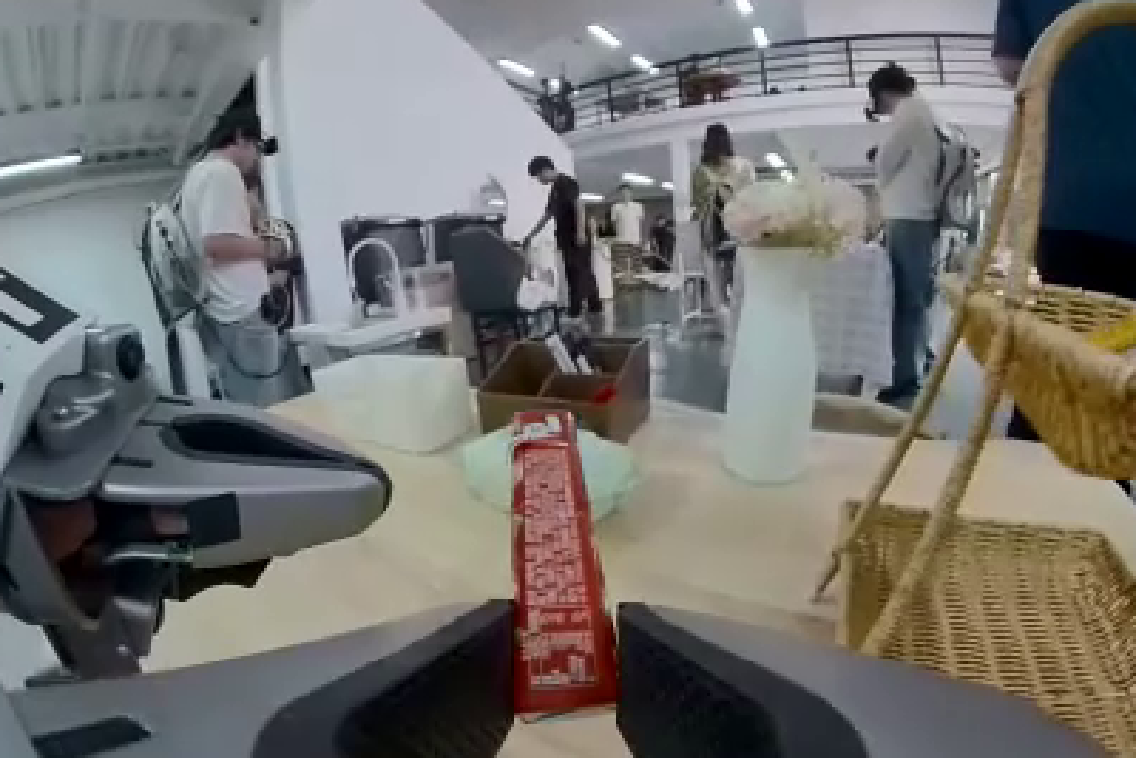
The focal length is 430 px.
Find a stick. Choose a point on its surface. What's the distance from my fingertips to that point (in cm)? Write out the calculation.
Where the fingertips would meet: pixel (550, 594), depth ~ 10.7 cm
Stick: pixel (555, 572), depth ~ 11.7 cm
Forward = object depth - fingertip depth = 11.7 - 10.7 = 1.0 cm
Right of the fingertips ~ 0.1 cm
Down from the fingertips ~ -0.2 cm
Straight-line distance = sqrt(forward**2 + right**2 + down**2) = sqrt(1.0**2 + 0.1**2 + (-0.2)**2) = 1.0 cm
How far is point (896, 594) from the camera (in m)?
0.132
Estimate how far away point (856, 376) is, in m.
1.585
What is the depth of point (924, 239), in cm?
136.7
